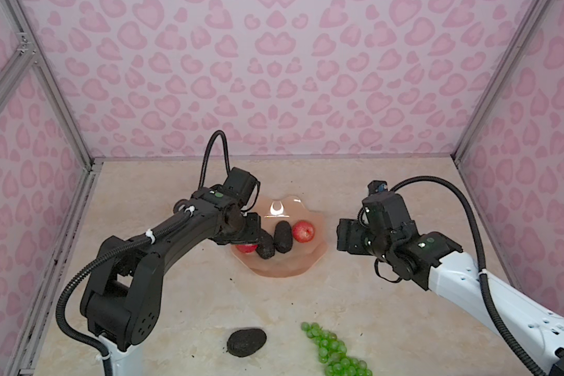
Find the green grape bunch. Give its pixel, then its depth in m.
(353, 375), 0.786 m
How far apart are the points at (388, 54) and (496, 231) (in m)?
0.582
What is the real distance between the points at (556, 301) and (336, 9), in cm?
84.6
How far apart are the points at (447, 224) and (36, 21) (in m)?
1.171
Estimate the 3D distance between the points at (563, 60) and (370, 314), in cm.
70.9
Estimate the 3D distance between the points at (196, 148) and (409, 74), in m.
0.658
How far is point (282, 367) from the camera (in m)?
0.836
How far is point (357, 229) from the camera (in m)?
0.760
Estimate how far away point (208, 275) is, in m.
0.979
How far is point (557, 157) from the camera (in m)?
0.881
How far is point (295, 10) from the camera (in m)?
0.924
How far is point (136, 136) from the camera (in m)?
1.205
